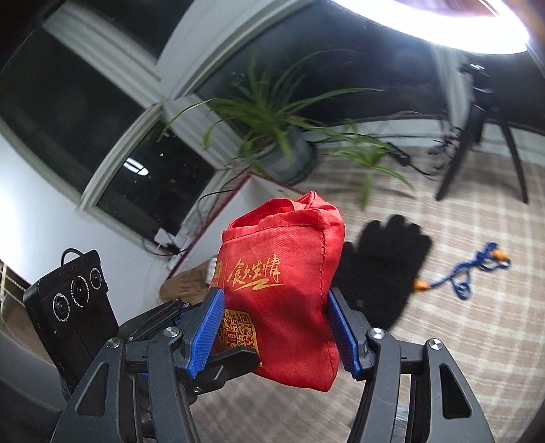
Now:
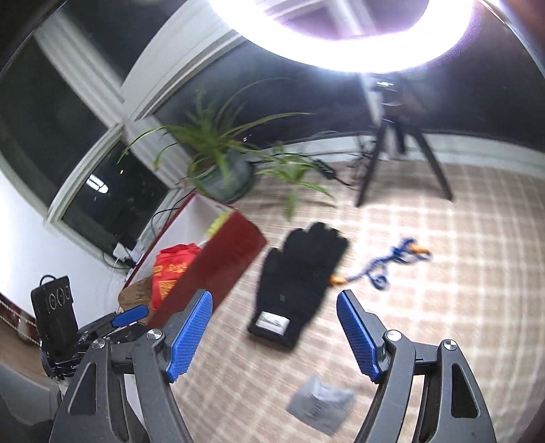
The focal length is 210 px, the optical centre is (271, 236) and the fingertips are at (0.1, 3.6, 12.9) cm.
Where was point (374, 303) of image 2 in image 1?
[457, 313]
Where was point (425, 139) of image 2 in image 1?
[511, 133]
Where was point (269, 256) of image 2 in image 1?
[343, 252]
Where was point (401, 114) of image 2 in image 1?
[492, 103]
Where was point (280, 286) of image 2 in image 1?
[356, 289]
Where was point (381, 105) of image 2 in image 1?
[471, 89]
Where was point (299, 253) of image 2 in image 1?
[378, 250]
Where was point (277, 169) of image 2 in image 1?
[353, 150]
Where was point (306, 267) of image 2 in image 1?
[385, 267]
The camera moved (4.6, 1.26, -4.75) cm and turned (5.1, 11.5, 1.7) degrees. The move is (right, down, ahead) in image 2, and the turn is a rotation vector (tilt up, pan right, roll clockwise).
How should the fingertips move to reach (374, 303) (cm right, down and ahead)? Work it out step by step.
Match in image 1: (457, 313)
Lens distortion: too large to triangulate
Depth ≈ 23.3 cm
Right of the camera ≈ 13.0 cm
Down from the camera ≈ 8.4 cm
From the fingertips = (right, down, depth) - fingertips = (13.0, 8.4, 23.3) - (0.1, 3.6, 12.9) = (12.9, 4.8, 10.4) cm
Between the fingers? no
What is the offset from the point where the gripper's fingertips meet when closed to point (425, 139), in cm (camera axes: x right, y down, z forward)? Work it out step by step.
Match in image 1: (511, 133)
Lens distortion: too large to triangulate
Depth ≈ 19.7 cm
Right of the camera ≈ 20.2 cm
Down from the camera ≈ -12.7 cm
From the fingertips = (right, down, depth) - fingertips = (20.2, -12.7, 19.7) - (0.1, 3.6, 12.9) = (20.1, -16.3, 6.8) cm
Between the fingers? no
